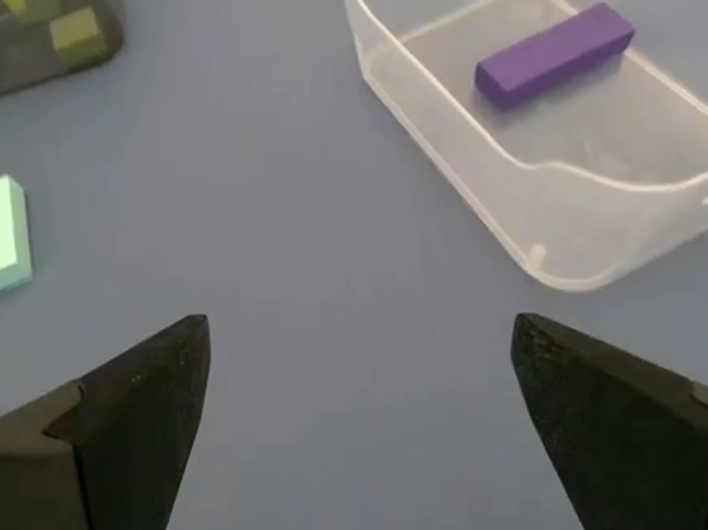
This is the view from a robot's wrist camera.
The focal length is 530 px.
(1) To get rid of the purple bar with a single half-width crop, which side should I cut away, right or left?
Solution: right
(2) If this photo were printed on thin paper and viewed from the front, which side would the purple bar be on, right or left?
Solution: right
